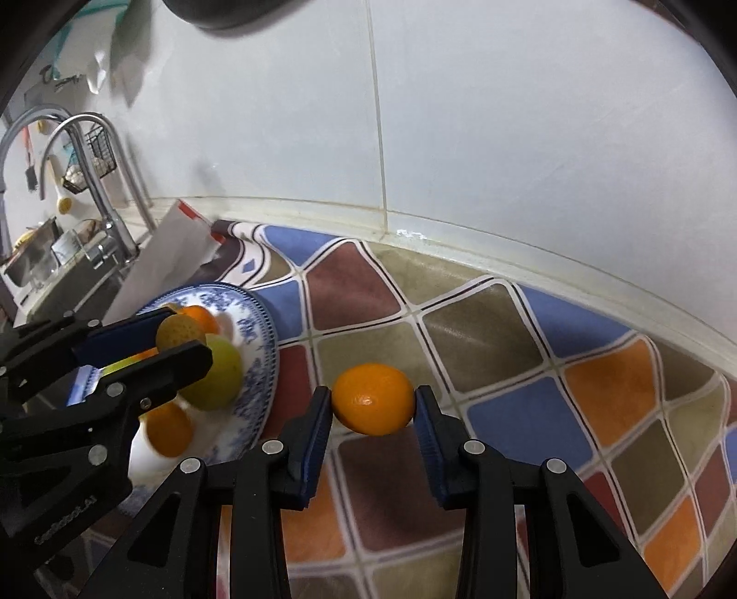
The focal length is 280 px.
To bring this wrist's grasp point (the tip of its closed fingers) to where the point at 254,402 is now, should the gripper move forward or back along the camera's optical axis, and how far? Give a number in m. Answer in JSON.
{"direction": "forward", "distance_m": 0.027}

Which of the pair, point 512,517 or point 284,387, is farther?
point 284,387

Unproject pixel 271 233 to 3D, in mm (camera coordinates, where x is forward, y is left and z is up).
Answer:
(233, 89, 74)

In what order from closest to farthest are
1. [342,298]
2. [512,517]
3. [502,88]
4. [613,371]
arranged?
[512,517], [502,88], [613,371], [342,298]

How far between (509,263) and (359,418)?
13.9cm

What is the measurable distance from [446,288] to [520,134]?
0.356 ft

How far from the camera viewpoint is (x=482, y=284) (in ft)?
0.55

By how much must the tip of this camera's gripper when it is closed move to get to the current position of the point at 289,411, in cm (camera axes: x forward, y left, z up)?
(3.4, 5.2, -2.1)

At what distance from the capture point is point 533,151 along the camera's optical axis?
12.0 cm

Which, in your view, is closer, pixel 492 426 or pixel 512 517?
pixel 512 517

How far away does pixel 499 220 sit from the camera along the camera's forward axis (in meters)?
0.16

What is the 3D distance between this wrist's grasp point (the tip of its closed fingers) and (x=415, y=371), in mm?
55

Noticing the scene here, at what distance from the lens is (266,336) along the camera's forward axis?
0.19 meters

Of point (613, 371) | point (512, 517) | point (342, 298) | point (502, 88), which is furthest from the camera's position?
point (342, 298)

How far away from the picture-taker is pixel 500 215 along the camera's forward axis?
0.16 meters

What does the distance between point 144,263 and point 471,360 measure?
12.14 inches

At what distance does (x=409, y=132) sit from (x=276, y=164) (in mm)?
127

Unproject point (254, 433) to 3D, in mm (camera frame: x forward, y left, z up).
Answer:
(142, 67, -66)

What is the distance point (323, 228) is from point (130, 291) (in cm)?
21.1

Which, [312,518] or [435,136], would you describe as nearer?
[312,518]

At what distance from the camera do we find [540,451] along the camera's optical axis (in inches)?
5.13

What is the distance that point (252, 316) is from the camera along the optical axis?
0.21m

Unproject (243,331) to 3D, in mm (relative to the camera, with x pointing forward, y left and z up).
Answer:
(200, 98, -11)

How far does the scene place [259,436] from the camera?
0.465 ft

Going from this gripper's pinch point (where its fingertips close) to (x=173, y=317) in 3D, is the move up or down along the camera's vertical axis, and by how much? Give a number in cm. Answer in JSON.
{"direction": "up", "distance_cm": 3.6}

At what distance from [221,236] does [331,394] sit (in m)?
0.26

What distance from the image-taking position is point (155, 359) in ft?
0.28
